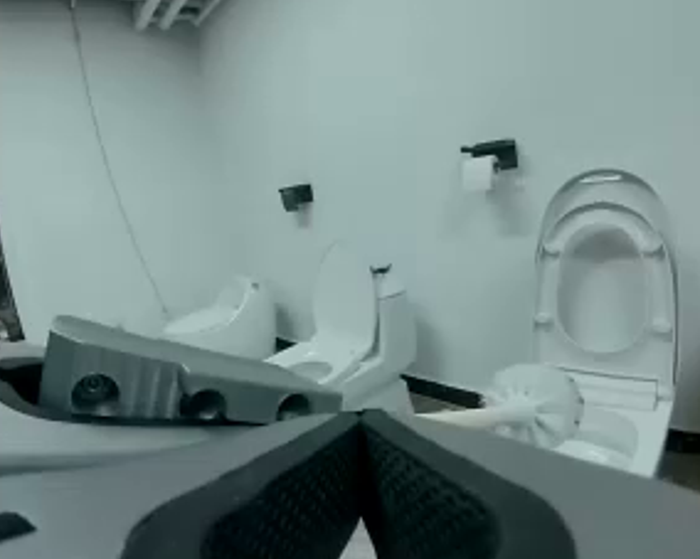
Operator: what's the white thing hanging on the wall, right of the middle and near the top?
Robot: it's a roll of toilet paper on a dark holder.
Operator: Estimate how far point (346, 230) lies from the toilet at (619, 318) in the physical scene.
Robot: Approx. 4.4ft
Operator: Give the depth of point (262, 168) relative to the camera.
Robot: Approx. 7.6ft
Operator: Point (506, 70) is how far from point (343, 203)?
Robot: Approx. 3.3ft
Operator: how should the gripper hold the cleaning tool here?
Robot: by its handle, bristles facing away
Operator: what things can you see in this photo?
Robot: there are some white toilets, a white brush, a toilet paper roll, dark wall-mounted holders, a cord on the wall and part of a gripper.
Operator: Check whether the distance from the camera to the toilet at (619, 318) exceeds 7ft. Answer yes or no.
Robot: No
